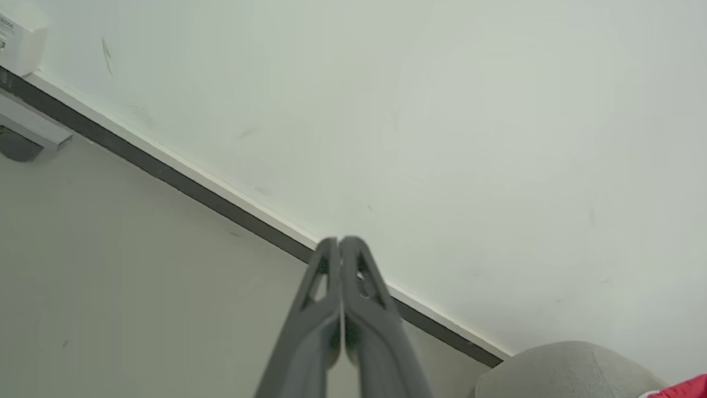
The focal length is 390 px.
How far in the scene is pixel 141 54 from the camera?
643mm

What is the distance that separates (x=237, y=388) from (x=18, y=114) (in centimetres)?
54.0

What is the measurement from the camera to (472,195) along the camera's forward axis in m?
0.751

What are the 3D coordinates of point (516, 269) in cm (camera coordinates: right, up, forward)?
(34.5, -14.9, 83.6)

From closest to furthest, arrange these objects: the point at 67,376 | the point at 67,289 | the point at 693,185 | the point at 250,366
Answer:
the point at 67,376
the point at 67,289
the point at 250,366
the point at 693,185

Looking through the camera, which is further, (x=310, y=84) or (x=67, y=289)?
(x=310, y=84)

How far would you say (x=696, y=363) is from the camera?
0.957m

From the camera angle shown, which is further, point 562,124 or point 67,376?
point 562,124

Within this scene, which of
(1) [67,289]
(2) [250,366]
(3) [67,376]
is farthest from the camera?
(2) [250,366]

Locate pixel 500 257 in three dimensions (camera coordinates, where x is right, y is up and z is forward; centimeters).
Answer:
(30.5, -12.2, 82.3)

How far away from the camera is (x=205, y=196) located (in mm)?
775

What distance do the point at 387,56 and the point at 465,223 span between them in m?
0.355

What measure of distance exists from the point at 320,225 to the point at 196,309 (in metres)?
0.295

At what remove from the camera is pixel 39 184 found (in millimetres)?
593

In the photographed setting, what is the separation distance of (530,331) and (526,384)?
322 millimetres

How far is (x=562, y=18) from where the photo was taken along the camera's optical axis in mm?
595

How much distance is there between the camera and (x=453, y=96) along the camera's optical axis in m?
0.660

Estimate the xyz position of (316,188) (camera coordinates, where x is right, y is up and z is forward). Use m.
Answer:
(-0.071, 0.019, 0.762)

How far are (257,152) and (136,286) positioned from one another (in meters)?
0.308

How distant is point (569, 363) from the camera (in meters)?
0.617

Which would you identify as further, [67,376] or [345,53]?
[345,53]

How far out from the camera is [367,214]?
2.577 ft

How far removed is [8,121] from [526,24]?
796 millimetres
